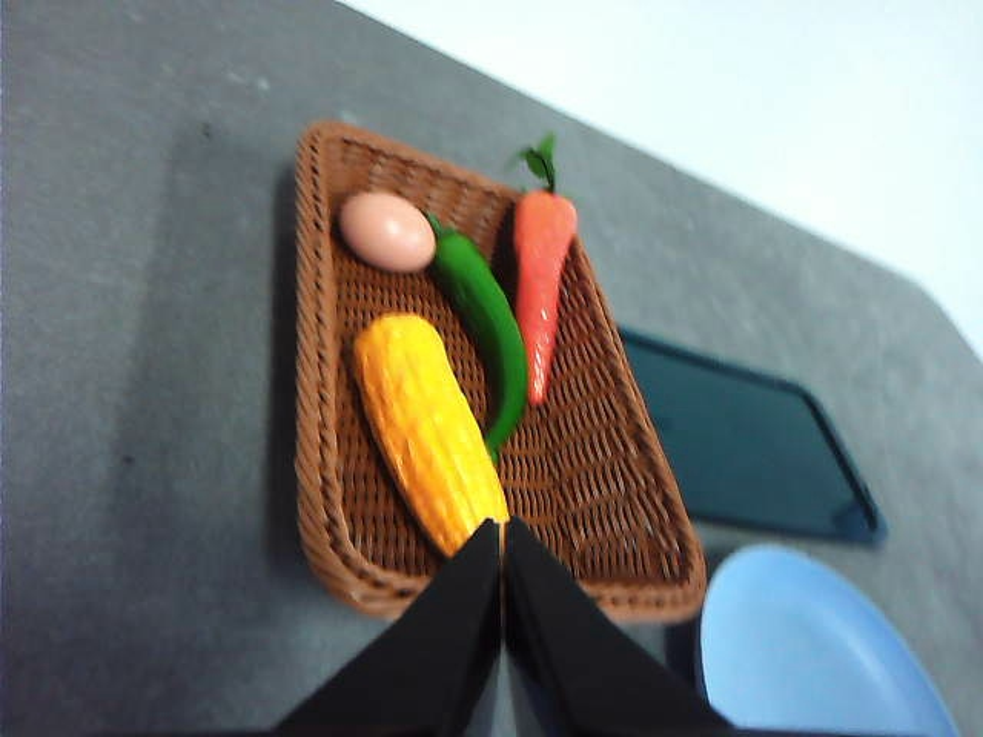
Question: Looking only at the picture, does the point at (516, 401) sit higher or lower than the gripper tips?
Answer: Higher

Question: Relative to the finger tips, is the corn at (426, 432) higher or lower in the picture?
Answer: Higher

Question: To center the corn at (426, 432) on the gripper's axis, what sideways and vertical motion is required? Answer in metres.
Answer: Left 0.035 m / down 0.063 m

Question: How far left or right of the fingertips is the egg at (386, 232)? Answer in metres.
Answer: Left 0.068 m

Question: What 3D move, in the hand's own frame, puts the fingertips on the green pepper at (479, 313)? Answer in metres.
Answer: Left 0.015 m / down 0.043 m / forward 0.296 m

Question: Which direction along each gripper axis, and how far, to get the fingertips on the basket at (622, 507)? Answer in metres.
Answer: Right 0.062 m / down 0.127 m / forward 0.215 m

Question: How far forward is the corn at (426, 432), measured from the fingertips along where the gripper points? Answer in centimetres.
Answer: Roughly 17.5 cm

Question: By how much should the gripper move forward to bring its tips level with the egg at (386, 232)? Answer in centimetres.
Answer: Roughly 29.9 cm

